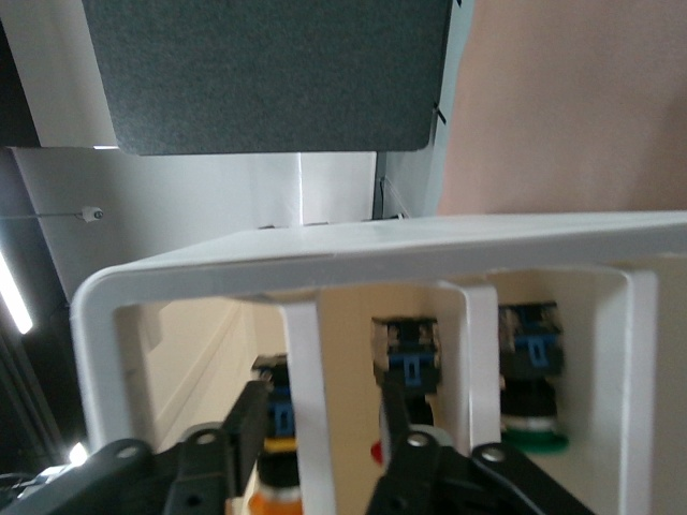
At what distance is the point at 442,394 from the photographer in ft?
0.71

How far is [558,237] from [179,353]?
0.17 metres

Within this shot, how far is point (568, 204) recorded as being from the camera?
34.4 cm

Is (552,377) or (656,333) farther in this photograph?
(552,377)

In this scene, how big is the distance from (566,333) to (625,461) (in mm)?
64

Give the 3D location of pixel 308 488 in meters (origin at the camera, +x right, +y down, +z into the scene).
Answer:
(-0.014, 0.083, 0.152)

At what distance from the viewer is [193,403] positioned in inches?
7.96

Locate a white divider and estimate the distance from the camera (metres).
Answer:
[303, 407], 0.148 metres

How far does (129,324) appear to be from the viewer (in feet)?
0.45

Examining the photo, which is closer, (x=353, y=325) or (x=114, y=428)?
(x=114, y=428)

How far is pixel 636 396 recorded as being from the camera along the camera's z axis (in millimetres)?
176

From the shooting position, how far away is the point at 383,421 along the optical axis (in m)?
0.14

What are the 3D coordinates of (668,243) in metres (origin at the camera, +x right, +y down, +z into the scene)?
(0.121, -0.007, 0.155)

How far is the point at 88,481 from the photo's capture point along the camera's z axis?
9.6cm

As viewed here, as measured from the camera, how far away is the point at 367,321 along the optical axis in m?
0.24

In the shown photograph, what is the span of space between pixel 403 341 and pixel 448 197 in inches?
16.36

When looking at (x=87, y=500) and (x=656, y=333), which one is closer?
(x=87, y=500)

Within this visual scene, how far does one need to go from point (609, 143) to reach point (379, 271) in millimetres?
250
